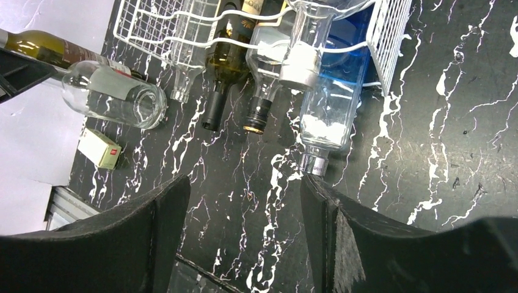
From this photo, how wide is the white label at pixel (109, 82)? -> 0.041 m.
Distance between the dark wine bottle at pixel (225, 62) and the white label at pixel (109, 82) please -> 0.203 m.
